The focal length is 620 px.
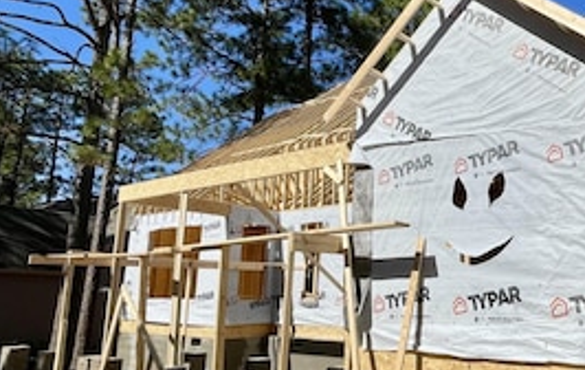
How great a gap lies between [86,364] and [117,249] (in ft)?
8.30

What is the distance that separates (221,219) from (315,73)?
1032 cm

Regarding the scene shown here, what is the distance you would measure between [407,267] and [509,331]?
181 centimetres

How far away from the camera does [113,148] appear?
17.5 meters

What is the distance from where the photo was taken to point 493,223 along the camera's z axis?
7.99 m

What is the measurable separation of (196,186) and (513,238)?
24.1ft

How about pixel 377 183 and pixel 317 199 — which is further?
pixel 317 199

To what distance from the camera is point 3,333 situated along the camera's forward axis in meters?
25.1

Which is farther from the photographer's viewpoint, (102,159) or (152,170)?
(152,170)

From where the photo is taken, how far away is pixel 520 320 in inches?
298

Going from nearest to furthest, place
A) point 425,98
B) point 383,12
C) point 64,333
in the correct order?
point 425,98 → point 64,333 → point 383,12

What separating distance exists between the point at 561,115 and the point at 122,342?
1564 cm

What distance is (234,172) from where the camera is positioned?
1262cm

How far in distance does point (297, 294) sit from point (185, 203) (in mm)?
4343

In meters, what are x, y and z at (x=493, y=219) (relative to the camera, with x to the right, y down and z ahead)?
(2.65, 0.47, 8.01)

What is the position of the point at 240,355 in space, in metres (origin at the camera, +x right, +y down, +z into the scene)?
(-0.94, 3.71, 15.38)

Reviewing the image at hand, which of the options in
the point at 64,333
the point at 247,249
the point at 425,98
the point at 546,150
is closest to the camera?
the point at 546,150

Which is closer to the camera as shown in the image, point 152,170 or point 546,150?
point 546,150

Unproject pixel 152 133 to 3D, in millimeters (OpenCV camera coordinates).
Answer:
(-3648, -1545, 18865)

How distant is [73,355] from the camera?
60.7ft

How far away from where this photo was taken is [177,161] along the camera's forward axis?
754 inches

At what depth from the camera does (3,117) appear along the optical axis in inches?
731

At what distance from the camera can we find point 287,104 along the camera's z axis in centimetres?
2411
